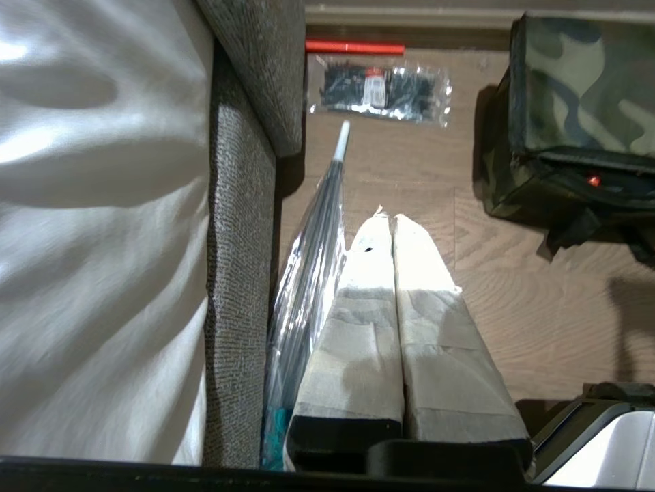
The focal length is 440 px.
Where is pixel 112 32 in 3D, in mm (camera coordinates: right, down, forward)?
(-100, -99, 211)

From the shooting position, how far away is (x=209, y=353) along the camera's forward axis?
1.133 feet

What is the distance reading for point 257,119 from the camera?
0.461 meters

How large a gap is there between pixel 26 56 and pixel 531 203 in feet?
1.871

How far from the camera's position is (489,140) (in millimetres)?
636

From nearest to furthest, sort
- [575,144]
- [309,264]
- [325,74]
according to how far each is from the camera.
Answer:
[575,144] < [309,264] < [325,74]

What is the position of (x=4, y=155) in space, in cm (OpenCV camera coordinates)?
(-10.8, -3.0, 15.3)

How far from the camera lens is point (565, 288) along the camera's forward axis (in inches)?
25.20

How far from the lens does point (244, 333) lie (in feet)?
1.402

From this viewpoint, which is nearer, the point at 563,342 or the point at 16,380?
the point at 16,380

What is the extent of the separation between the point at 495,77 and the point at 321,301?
46.1cm

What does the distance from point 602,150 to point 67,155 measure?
1.752 ft

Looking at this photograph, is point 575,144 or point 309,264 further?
point 309,264

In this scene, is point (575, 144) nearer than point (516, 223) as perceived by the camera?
Yes

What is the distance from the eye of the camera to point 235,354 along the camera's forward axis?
1.302 ft

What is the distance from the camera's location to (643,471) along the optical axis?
1.168ft

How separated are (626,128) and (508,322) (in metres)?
0.295

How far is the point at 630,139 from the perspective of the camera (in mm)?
502

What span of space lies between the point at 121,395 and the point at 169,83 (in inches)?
7.00

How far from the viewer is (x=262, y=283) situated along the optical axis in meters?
0.502

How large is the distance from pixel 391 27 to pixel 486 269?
405 millimetres

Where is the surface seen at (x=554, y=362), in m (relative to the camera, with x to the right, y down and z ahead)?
(0.327, 0.168, 0.620)

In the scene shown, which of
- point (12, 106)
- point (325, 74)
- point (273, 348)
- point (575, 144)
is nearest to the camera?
point (12, 106)
